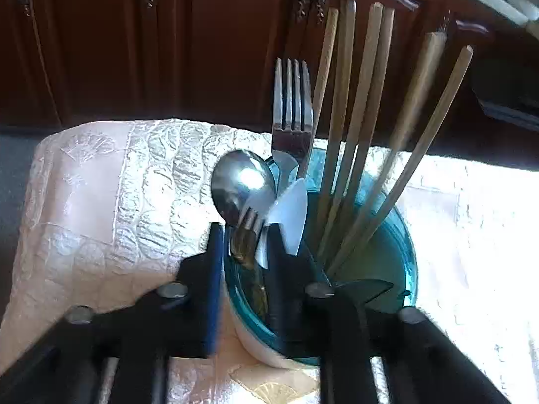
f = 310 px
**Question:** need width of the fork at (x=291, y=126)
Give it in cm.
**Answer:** 2.2 cm

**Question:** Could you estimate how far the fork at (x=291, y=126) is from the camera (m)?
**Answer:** 0.162 m

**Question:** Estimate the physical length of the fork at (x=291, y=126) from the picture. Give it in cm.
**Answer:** 6.5 cm

